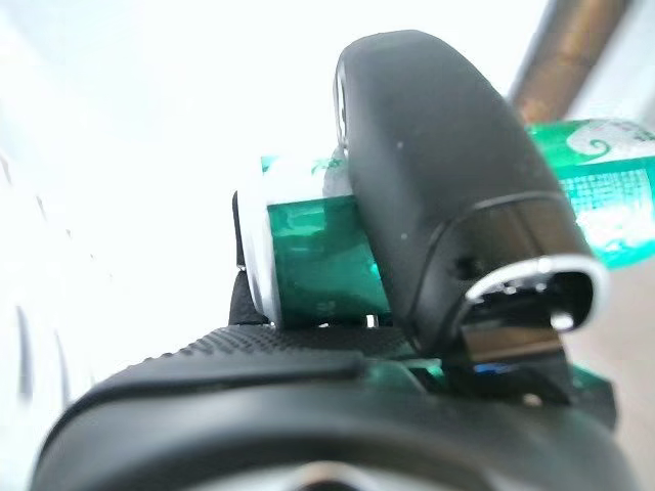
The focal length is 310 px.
Give a pixel on a green can, and its distance along the optical axis in cm. Answer "NOT_FOUND" if you can't see it. -> (x=316, y=272), 7 cm
